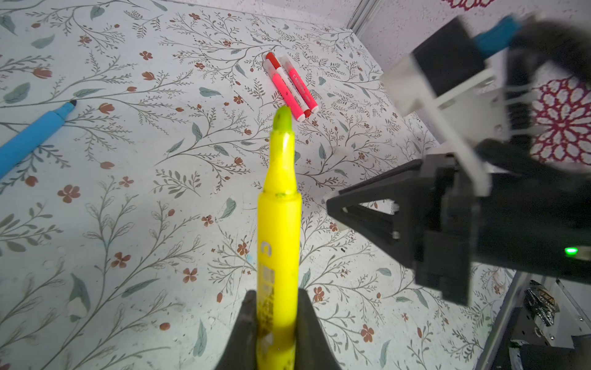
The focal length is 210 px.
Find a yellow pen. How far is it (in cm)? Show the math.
Location: (280, 198)
Opposite edges: (258, 237), (299, 238)
Apparent size = √((299 - 258)² + (238 - 237)²) = 41 px
True size ≈ 1.3 cm
Depth = focal length · true size / apparent size = 210 · 1.3 / 41 = 6.7 cm
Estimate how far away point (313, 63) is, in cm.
47.6
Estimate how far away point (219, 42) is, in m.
0.382
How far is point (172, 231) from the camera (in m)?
0.218
